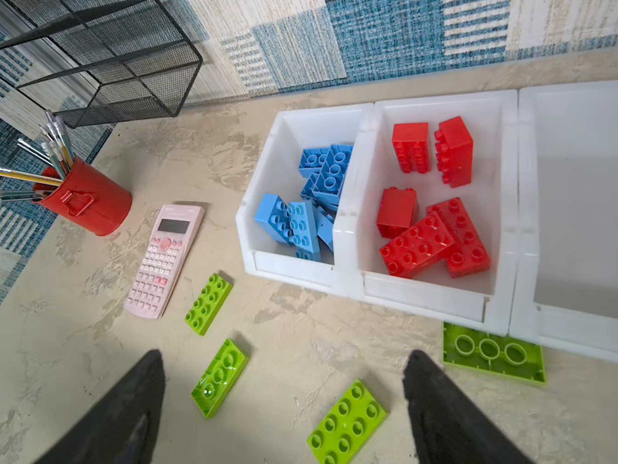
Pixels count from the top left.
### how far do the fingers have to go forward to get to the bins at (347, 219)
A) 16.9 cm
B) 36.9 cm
A

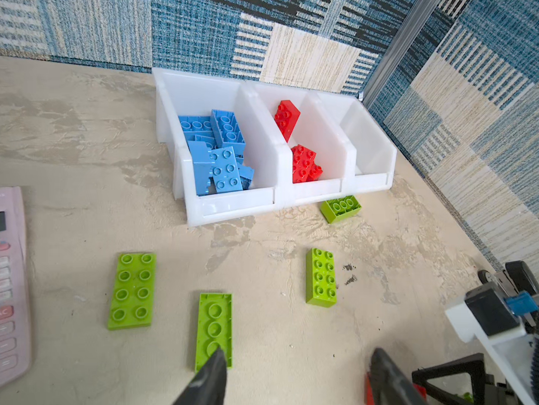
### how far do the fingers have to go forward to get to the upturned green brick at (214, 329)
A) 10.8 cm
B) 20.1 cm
A

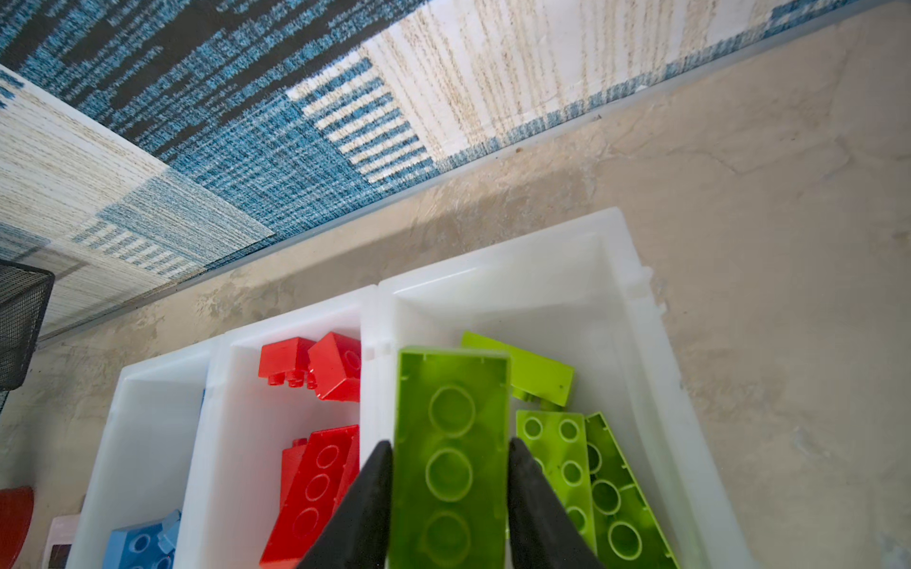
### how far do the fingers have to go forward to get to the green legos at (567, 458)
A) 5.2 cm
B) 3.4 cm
B

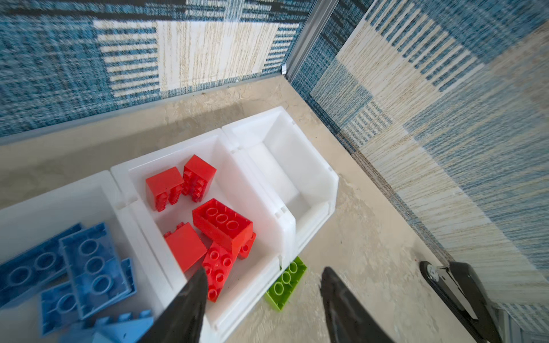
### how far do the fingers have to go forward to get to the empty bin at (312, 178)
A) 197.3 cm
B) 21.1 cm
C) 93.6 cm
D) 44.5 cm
B

